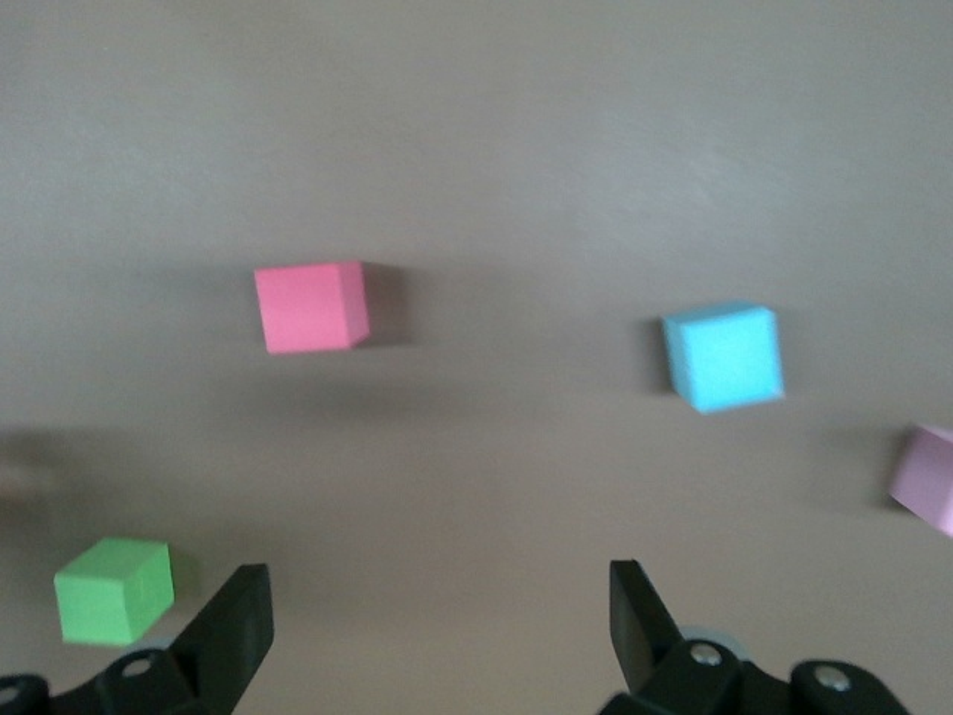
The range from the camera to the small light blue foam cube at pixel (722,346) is 39 cm.
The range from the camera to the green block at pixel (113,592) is 46 cm.
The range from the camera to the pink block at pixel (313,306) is 39 cm.
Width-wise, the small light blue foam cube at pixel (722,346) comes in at 7 cm.
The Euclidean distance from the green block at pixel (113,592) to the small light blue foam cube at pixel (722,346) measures 50 cm.
